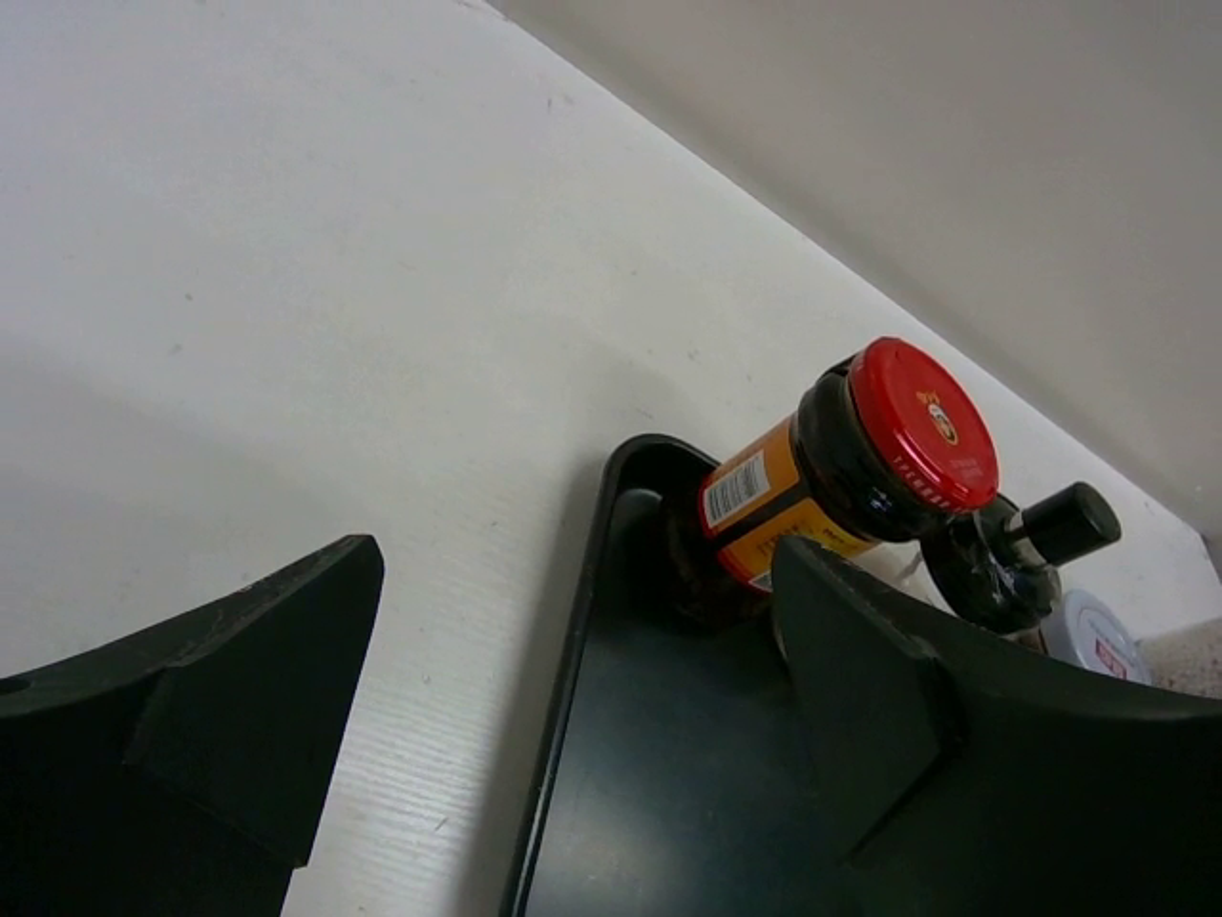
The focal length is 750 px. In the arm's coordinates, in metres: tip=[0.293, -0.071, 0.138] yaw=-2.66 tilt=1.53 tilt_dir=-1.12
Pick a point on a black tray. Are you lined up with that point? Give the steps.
Black tray: pixel (673, 807)
Where the gripper would land if it went straight down: (360, 719)
Offset right in the image ≈ 0.122 m
Offset up in the image ≈ -0.012 m
Image right, in the arm's axes = (cos(yaw), sin(yaw)) = (cos(-2.66), sin(-2.66)) = (-0.886, -0.463)
Image up, in the arm's axes = (-sin(yaw), cos(yaw)) = (0.463, -0.886)
Move = offset right × image right + offset up × image up = 0.122 × (-0.886, -0.463) + (-0.012) × (0.463, -0.886) = (-0.114, -0.046) m
New position = tip + move = (0.293, -0.071) + (-0.114, -0.046) = (0.179, -0.117) m
Length of the move = √((-0.114)² + (-0.046)²) = 0.123 m
Lined up (within 0.02 m)? 0.123 ≥ 0.02, so no
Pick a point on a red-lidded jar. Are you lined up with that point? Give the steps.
Red-lidded jar: pixel (884, 453)
Where the gripper would land if it went straight down: (360, 719)
Offset right in the image ≈ 0.110 m
Offset up in the image ≈ 0.066 m
Image right, in the arm's axes = (cos(yaw), sin(yaw)) = (cos(-2.66), sin(-2.66)) = (-0.886, -0.463)
Image up, in the arm's axes = (-sin(yaw), cos(yaw)) = (0.463, -0.886)
Move = offset right × image right + offset up × image up = 0.110 × (-0.886, -0.463) + 0.066 × (0.463, -0.886) = (-0.067, -0.109) m
New position = tip + move = (0.293, -0.071) + (-0.067, -0.109) = (0.226, -0.180) m
Length of the move = √((-0.067)² + (-0.109)²) = 0.128 m
Lined up (within 0.02 m)? 0.128 ≥ 0.02, so no
